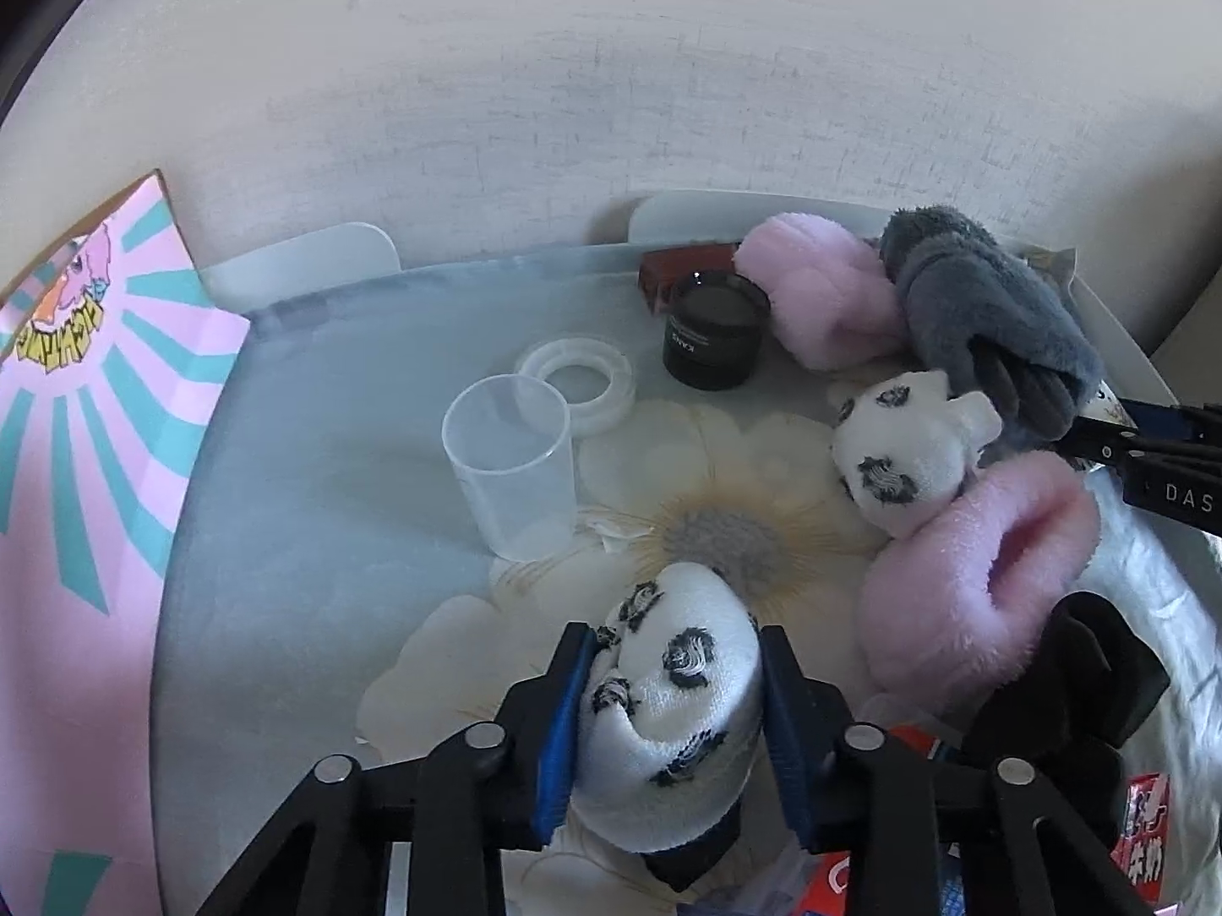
Q: Can I get the width of the white panda-face sock located at [668, 717]? No need to be exact.
A: 4 centimetres
